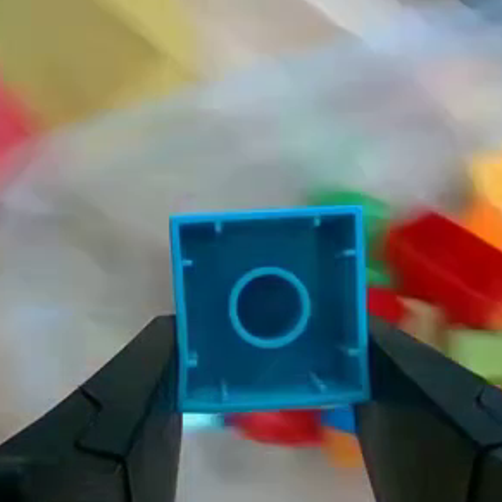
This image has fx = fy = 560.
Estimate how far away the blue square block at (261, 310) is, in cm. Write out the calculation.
Actual size ≈ 3.1 cm
Edge pixels: (177, 314), (365, 306)
Size in the image = √((365 − 177)² + (314 − 306)²) = 188 px
Depth = focal length × actual size ÷ size in the image = 560 × 3.1 ÷ 188 = 9.2 cm
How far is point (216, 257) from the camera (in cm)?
9.5
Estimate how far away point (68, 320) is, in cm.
31.9
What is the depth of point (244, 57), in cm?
32.2
